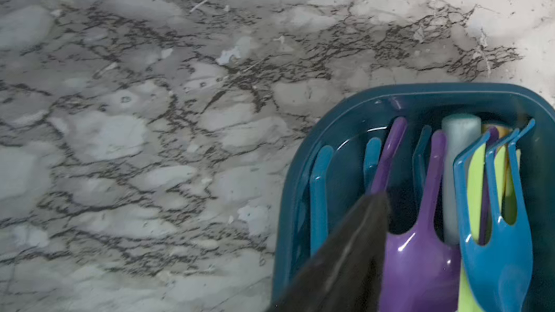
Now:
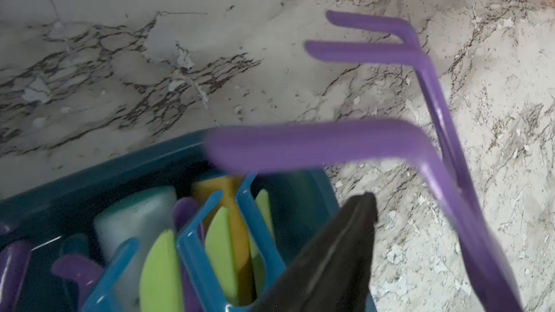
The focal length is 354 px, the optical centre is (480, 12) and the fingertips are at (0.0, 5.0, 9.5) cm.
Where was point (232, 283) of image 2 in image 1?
[500, 204]
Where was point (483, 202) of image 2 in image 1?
out of view
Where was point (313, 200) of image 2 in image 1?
[548, 176]
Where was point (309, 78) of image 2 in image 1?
[550, 82]
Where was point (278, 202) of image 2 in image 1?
[523, 165]
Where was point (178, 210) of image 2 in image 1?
[490, 133]
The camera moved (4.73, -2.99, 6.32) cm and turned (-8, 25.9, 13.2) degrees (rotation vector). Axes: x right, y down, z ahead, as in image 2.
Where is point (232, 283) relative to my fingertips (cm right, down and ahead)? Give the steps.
In image 1: (500, 204)
Lens distortion: small
With the camera's turn undone = (500, 204) rotated by (8, -25.9, -13.2) degrees = (377, 161)
Disparity in x = 377 − 232 = 145 px
Pixels from centre = 377 − 480 = -103 px
Depth = (focal length × move right − pixels from centre × move ahead) / disparity = (354 × 4.73 − (-103) × 6.32) / 145 = (1674.42 − (-650.96)) / 145 = 2325.38 / 145 = 16.0 cm
Right of the camera ≈ -11.3 cm
Down from the camera ≈ 11.5 cm
Offset = (right, down, depth) − fingertips = (-11.3, 11.5, 16.0) − (0.0, 5.0, 9.5) = (-11.3, 6.5, 6.5) cm
Between the fingers? no
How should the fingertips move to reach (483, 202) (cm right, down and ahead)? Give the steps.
In image 1: out of view, so can't triangulate
Depth ≈ 32.8 cm
Right of the camera ≈ 0.2 cm
Down from the camera ≈ 16.5 cm
Offset = (right, down, depth) − fingertips = (0.2, 16.5, 32.8) − (0.0, 5.0, 9.5) = (0.2, 11.5, 23.3) cm
Between the fingers? no
